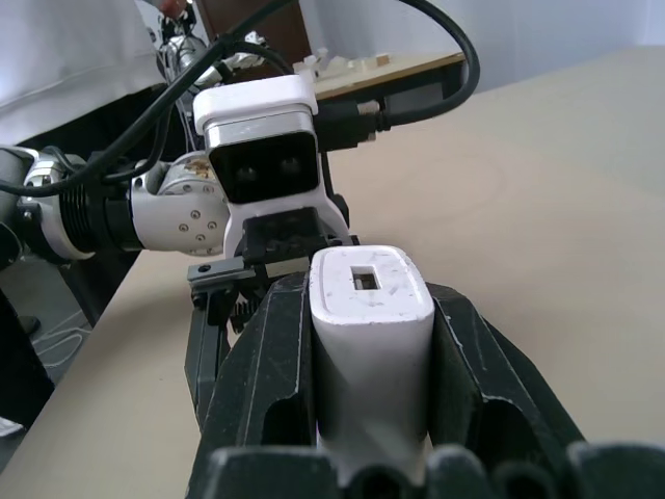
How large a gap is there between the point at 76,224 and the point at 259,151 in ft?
0.523

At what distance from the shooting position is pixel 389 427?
0.247 ft

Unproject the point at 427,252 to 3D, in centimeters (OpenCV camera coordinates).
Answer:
(6.9, 0.2, 28.5)

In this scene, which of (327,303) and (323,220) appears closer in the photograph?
(327,303)

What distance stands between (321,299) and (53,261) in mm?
263

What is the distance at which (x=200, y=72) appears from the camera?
17.5 cm

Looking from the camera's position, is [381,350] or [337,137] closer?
[381,350]

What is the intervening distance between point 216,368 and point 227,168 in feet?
0.243

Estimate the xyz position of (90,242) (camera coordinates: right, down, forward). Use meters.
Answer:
(-0.150, -0.004, 0.259)

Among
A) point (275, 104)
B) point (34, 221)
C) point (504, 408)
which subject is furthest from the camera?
point (34, 221)

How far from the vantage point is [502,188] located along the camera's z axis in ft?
1.143

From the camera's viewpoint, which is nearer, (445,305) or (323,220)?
(445,305)

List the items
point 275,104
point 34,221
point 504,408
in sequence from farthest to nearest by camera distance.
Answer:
point 34,221 → point 275,104 → point 504,408

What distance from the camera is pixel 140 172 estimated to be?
23.9 centimetres

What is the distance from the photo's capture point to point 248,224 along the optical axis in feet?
0.591

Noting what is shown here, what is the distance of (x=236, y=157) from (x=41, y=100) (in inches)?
32.44

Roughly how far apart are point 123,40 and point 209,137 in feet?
3.035

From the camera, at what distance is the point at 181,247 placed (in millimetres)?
260

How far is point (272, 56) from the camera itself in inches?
7.77

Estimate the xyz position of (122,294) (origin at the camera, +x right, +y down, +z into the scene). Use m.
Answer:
(-0.171, 0.039, 0.343)

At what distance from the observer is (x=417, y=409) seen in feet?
0.246

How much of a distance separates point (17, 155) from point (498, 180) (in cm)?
36.2

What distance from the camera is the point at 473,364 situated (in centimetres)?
6.2
